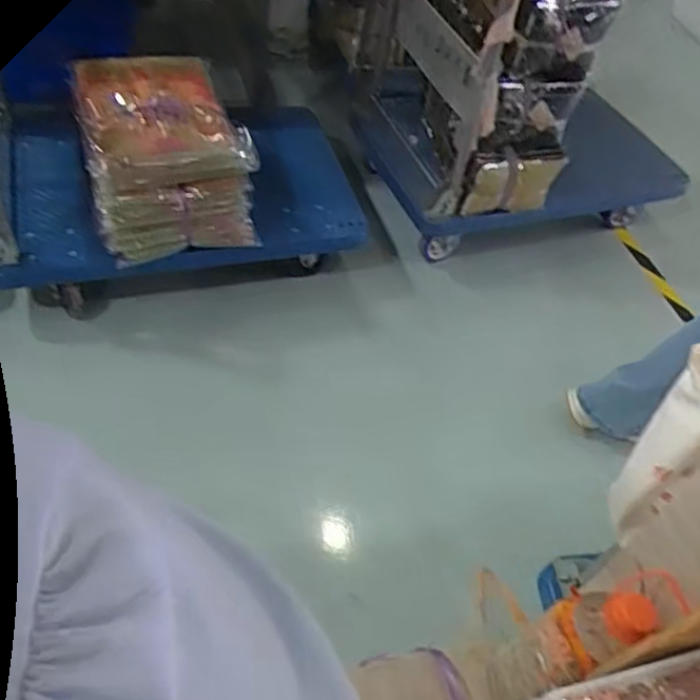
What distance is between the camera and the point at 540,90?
5.308 feet

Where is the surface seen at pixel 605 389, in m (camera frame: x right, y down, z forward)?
(0.555, 0.086, 1.532)

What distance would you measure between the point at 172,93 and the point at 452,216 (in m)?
0.718

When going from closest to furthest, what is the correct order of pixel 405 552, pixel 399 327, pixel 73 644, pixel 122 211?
1. pixel 73 644
2. pixel 122 211
3. pixel 405 552
4. pixel 399 327

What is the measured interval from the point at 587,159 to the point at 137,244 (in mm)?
1092

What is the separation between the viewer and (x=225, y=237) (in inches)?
61.64

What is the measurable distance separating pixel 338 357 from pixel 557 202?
27.32 inches

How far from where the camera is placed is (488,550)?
151.8 centimetres

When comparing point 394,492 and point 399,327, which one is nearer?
point 394,492

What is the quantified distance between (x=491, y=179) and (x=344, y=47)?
3.461 ft

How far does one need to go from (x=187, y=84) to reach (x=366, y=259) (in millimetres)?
633

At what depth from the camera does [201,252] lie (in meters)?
1.557

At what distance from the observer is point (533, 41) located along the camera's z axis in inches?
59.84

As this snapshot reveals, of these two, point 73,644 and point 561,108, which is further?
point 561,108

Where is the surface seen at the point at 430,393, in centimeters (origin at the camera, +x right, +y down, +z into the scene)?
(19.7, 10.7, 172.1)

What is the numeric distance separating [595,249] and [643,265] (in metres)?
0.146

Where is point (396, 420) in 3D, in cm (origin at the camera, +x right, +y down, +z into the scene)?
(11.3, 16.9, 170.1)

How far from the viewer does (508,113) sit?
1634 millimetres

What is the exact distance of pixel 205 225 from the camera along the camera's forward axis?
150.9 cm

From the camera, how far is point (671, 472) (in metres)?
0.694

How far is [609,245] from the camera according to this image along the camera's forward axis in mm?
2168

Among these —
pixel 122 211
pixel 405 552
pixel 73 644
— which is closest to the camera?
pixel 73 644
